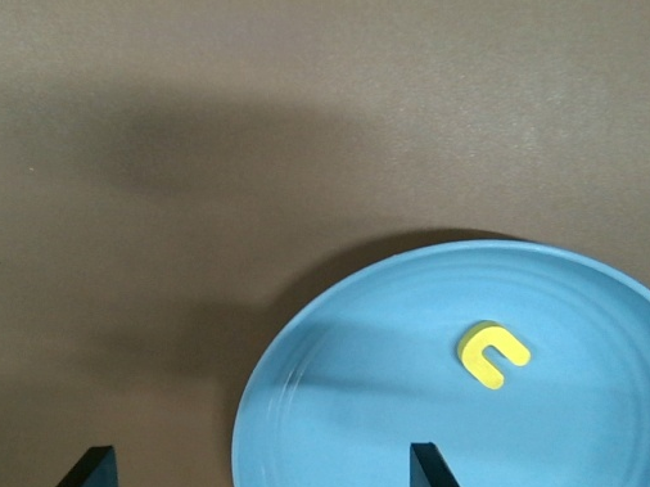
Prompt: Exercise: find the lateral displacement from the fingertips to the yellow letter near <474, 355>.
(A) left 8.4 cm (B) right 8.4 cm
Response: (B)

Prompt: How far must the jaws travel forward to reach the level of the yellow letter near <474, 355>?
(A) 4.1 cm (B) 2.3 cm (C) 13.1 cm (D) 7.3 cm
Response: (A)

